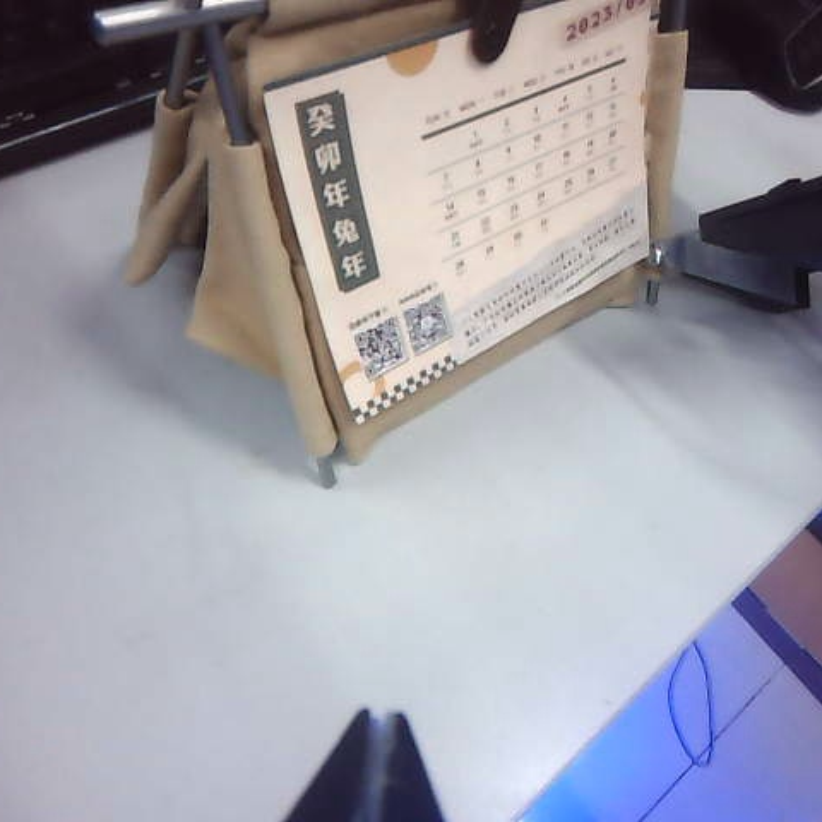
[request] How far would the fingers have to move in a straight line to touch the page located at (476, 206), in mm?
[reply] 211 millimetres
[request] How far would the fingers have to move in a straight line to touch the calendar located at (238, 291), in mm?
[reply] 183 millimetres
